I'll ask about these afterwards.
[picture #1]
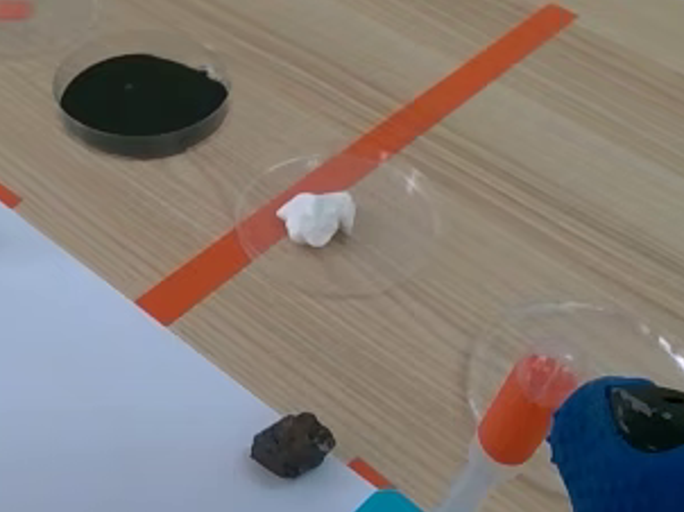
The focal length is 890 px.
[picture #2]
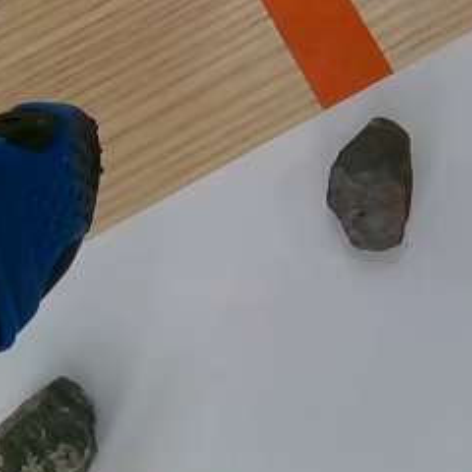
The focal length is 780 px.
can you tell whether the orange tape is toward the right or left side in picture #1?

left

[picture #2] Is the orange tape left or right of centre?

right

